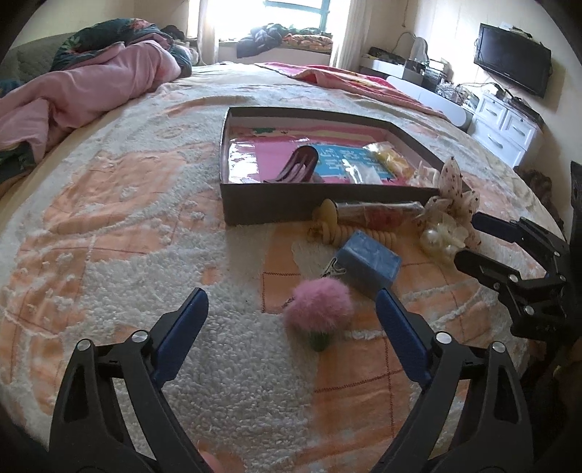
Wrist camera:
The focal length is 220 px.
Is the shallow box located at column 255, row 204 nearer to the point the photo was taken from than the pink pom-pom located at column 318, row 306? nope
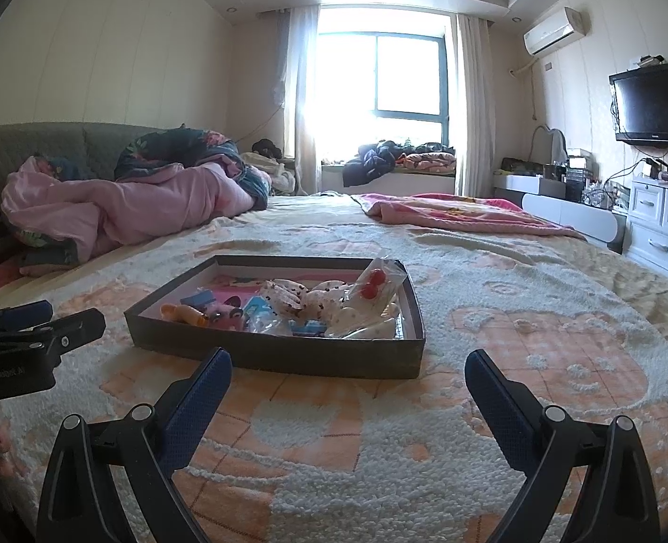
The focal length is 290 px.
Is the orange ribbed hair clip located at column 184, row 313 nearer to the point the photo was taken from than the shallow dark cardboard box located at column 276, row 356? nope
